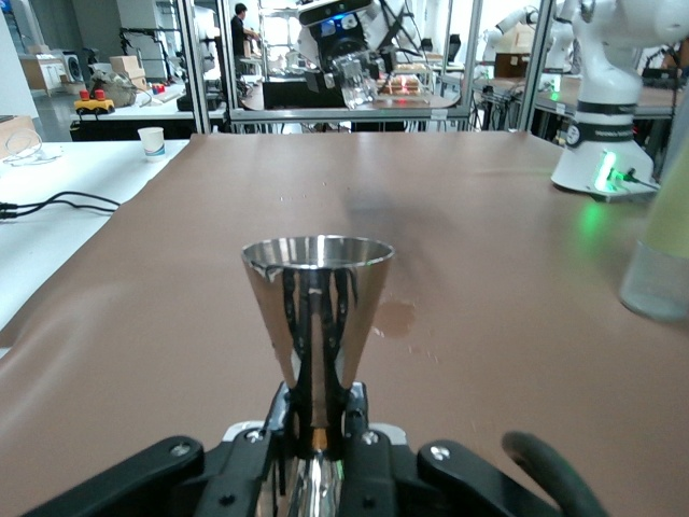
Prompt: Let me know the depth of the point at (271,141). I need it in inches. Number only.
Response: 54.4

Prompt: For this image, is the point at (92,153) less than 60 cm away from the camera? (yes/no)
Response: no

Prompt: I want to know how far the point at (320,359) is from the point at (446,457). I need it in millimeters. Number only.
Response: 42

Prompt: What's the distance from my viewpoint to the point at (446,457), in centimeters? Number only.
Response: 10.8

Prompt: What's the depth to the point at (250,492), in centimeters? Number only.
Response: 8.8

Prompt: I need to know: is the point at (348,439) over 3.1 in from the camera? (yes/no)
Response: yes

